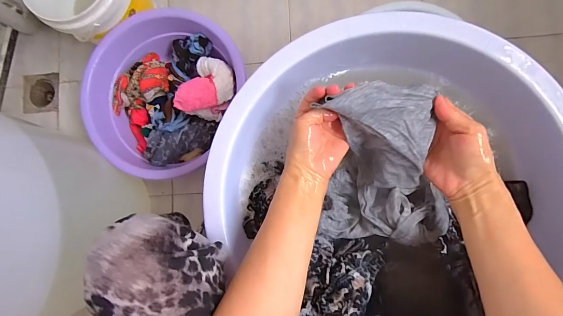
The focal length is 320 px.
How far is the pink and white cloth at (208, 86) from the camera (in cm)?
64.3
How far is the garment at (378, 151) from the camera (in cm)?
38.4
